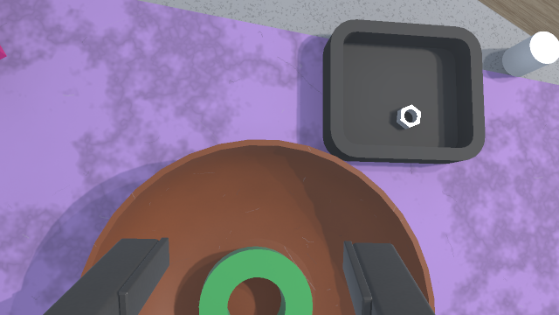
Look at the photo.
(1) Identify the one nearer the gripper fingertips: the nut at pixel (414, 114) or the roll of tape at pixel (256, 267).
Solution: the roll of tape
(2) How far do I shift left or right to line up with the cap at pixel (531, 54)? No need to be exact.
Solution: 162 millimeters to the right
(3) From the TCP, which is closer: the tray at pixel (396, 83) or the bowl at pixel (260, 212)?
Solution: the bowl
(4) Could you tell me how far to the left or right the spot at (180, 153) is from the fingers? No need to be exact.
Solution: 56 millimeters to the left
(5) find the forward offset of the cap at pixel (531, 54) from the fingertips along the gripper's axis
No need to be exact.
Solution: 151 millimeters
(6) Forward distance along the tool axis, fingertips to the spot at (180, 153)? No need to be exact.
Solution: 127 millimeters
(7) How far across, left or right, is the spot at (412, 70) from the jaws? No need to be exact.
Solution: 92 millimeters to the right
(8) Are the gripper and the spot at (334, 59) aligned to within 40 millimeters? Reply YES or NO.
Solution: NO
